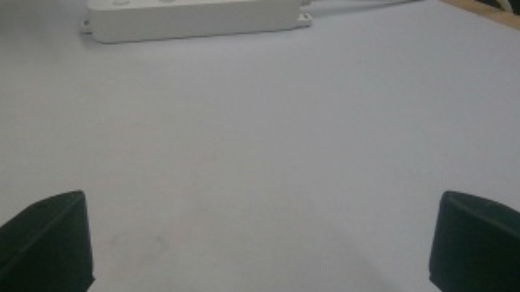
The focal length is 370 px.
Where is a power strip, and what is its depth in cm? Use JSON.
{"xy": [151, 11], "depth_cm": 33.2}
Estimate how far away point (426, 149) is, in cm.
24.4
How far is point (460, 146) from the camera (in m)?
0.246
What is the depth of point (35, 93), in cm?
28.3
